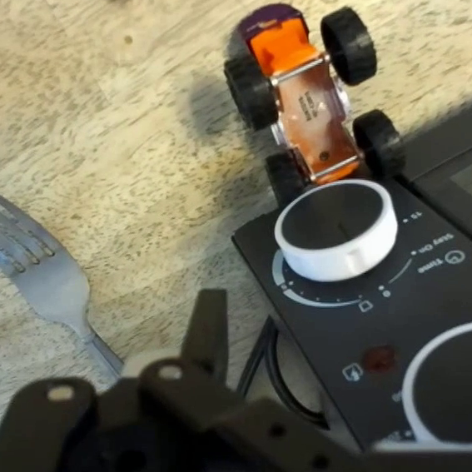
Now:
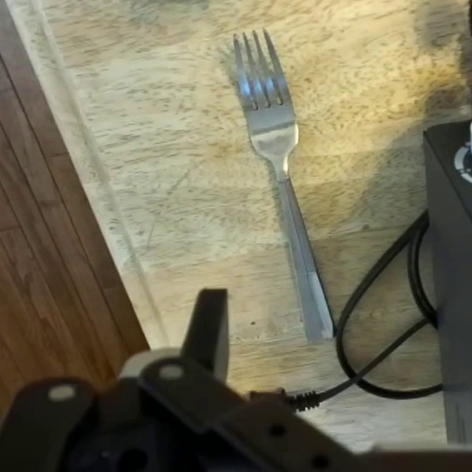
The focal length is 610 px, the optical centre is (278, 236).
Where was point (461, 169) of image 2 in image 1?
[282, 284]
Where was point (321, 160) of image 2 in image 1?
[130, 298]
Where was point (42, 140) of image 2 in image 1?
out of view
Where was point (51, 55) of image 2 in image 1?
out of view
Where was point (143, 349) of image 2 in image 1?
hidden
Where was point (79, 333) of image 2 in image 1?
out of view
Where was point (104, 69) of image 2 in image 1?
out of view
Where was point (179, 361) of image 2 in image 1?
on the gripper
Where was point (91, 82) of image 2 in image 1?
out of view
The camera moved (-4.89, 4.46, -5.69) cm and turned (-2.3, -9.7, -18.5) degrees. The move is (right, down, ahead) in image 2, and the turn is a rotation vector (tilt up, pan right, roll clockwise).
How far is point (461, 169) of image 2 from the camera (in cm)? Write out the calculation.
Same point in image 1: (282, 284)
Lens distortion: small
With the camera's turn undone = (282, 284) rotated by (2.3, 9.7, 18.5) degrees = (373, 276)
Parallax in y = 276 − 169 = 107 px
Pixels from centre = 276 − 236 = 40 px
Depth = (focal length × move down − pixels from centre × move ahead) ÷ parallax = (610 × 4.46 − 40 × (-5.69)) ÷ 107 = (2720.6 − (-227.6)) ÷ 107 = 2948.2 ÷ 107 = 27.6 cm
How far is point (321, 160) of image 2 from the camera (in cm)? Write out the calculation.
Same point in image 1: (130, 298)
Lens distortion: small
With the camera's turn undone = (130, 298) rotated by (2.3, 9.7, 18.5) degrees = (227, 240)
Parallax in x = 227 − 321 = -94 px
Pixels from centre = 227 − 278 = -51 px
Depth = (focal length × move right − pixels from centre × move ahead) ÷ parallax = (610 × (-4.89) − (-51) × (-5.69)) ÷ (-94) = (-2982.9 − 290.19) ÷ (-94) = -3273.09 ÷ (-94) = 34.8 cm
